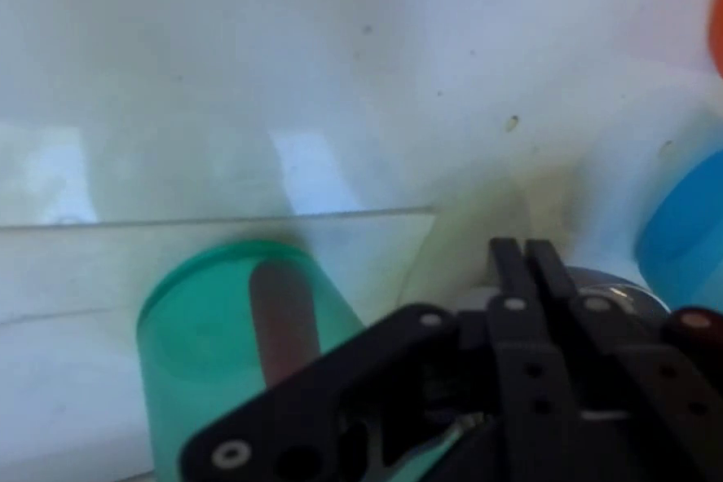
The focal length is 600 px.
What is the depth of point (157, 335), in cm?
17.8
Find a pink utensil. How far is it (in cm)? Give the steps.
Location: (284, 319)
Opposite edges: (254, 325), (315, 316)
Size in the image = √((315 − 254)² + (325 − 316)²) = 62 px
True size ≈ 1.8 cm
Depth = focal length × true size / size in the image = 600 × 1.8 / 62 = 17.4 cm
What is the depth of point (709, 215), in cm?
29.8
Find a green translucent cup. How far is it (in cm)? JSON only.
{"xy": [193, 363], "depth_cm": 16.6}
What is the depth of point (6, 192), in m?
0.148
